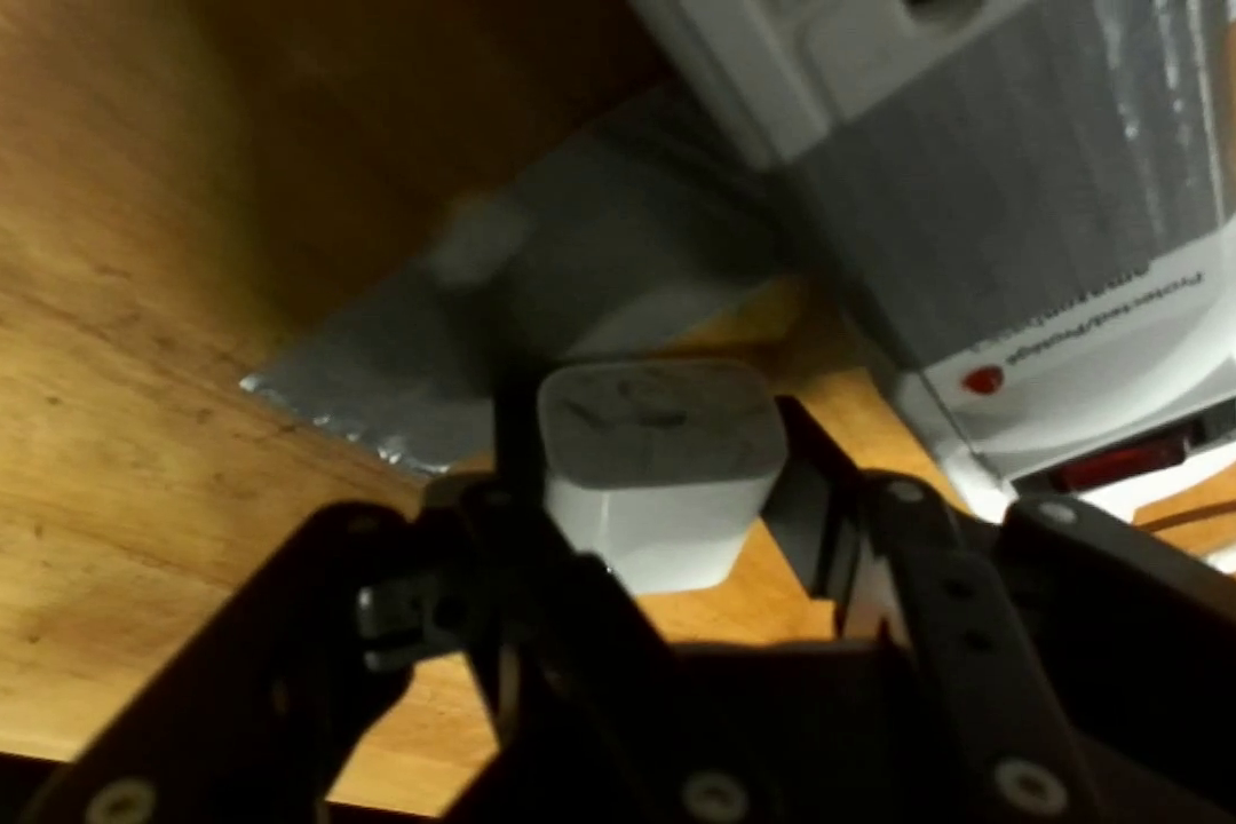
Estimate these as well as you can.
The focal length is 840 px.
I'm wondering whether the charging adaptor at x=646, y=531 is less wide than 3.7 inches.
Yes

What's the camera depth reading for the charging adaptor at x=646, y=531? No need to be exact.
Around 6 inches

